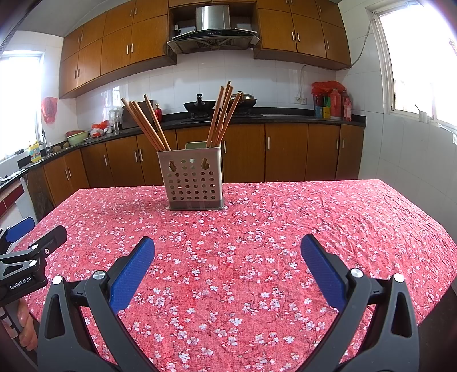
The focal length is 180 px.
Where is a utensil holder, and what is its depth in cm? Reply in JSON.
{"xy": [191, 172], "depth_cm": 36.1}
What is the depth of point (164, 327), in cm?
15.0
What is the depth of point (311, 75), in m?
1.707
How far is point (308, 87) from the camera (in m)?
1.769
